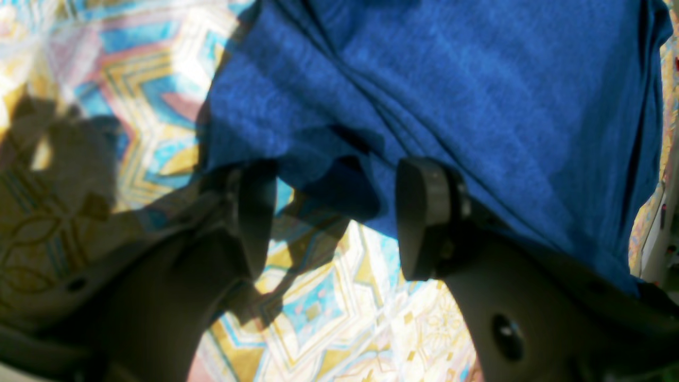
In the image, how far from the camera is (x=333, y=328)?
0.149 metres

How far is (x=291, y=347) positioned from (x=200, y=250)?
87mm

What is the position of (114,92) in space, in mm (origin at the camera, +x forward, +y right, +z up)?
(82, -66, 29)

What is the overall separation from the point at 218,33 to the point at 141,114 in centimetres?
3.5

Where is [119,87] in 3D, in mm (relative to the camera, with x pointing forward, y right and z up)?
(82, -65, 31)

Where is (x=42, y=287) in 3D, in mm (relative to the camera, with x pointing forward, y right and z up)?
(83, -88, -27)

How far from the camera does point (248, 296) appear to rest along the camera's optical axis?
0.392 ft

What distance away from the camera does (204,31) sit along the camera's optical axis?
0.295ft

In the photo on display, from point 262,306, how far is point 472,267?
89 mm

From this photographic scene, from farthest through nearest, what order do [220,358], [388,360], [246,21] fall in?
[388,360] → [220,358] → [246,21]

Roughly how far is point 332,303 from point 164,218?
8.7cm

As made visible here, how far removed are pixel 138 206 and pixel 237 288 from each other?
0.048 meters

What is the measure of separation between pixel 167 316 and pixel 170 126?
57mm

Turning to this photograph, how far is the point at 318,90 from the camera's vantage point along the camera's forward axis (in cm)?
10.6

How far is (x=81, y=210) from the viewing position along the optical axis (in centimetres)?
8.4

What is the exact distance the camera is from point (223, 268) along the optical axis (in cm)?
8.6

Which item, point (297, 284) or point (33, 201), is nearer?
point (33, 201)

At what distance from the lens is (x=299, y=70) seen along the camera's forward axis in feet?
0.325

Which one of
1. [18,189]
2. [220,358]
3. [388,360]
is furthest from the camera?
[388,360]

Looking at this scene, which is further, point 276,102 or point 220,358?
point 220,358

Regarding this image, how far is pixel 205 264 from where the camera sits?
0.078 meters

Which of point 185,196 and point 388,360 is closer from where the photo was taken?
point 185,196

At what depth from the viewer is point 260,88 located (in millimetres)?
93
